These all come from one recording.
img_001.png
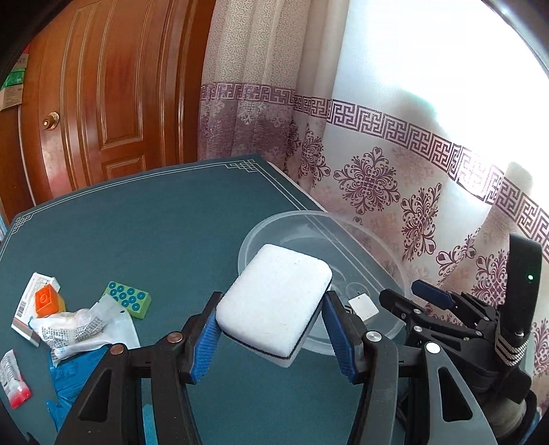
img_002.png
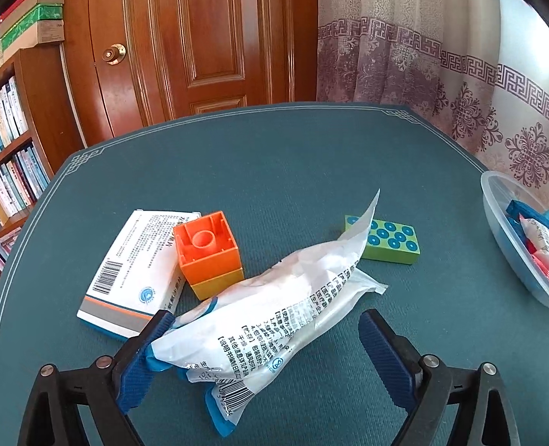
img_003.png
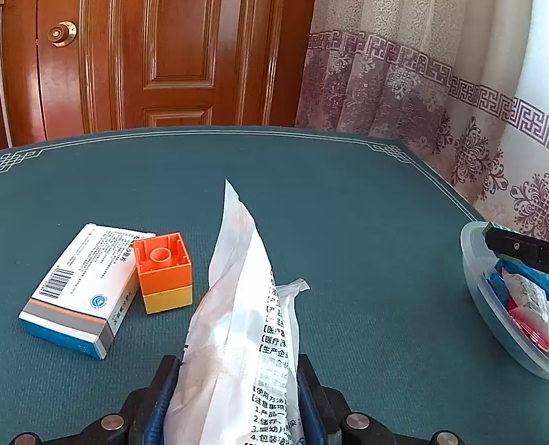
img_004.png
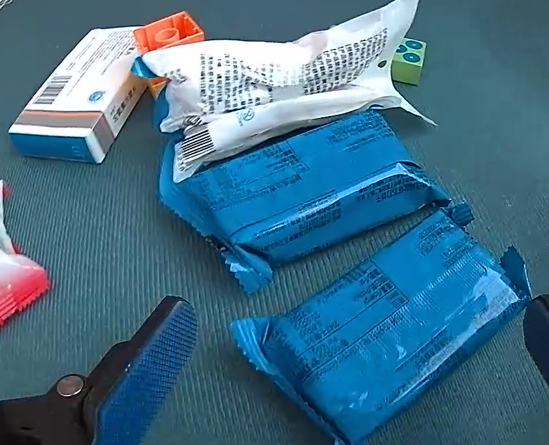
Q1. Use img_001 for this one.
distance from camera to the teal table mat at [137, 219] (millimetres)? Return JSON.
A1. {"value_mm": 305}

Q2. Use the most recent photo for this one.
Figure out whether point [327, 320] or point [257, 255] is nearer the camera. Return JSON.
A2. {"value": "point [327, 320]"}

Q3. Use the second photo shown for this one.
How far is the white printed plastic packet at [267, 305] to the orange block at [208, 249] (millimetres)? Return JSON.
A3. {"value_mm": 49}

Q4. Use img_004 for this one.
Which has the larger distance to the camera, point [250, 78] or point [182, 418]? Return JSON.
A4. {"value": "point [250, 78]"}

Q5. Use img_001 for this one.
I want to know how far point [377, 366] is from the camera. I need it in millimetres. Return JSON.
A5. {"value_mm": 56}

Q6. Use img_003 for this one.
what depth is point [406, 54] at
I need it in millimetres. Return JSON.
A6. {"value_mm": 483}

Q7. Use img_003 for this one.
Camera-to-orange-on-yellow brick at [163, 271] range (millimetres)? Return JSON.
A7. {"value_mm": 166}

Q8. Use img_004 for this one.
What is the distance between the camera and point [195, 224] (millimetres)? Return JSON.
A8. {"value_mm": 148}

